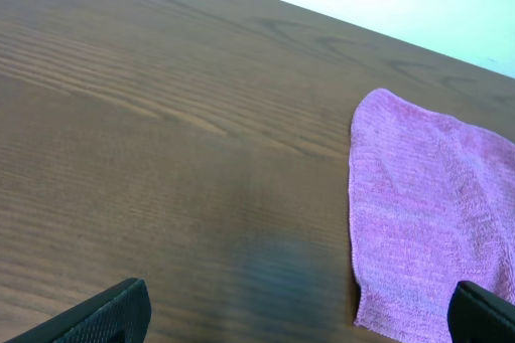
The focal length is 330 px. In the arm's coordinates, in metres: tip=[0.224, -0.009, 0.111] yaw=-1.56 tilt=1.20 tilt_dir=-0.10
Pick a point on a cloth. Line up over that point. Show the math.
Cloth: at (463, 211)
Going straight down, the gripper lands: below the picture
Offset right in the picture ≈ 0.211 m
Offset up in the picture ≈ 0.159 m
Picture right, in the arm's axes = (cos(yaw), sin(yaw)) = (cos(-1.56), sin(-1.56)) = (0.011, -1.000)
Picture up, in the arm's axes = (-sin(yaw), cos(yaw)) = (1.000, 0.011)
Move = offset right * picture right + offset up * picture up = 0.211 * (0.011, -1.000) + 0.159 * (1.000, 0.011) = (0.161, -0.209) m
Target = tip + move = (0.224, -0.009) + (0.161, -0.209) = (0.385, -0.218) m
Length of the move = sqrt(0.161^2 + (-0.209)^2) = 0.264 m
Lined up to begin with (within 0.02 m)? 0.264 >= 0.02, so no
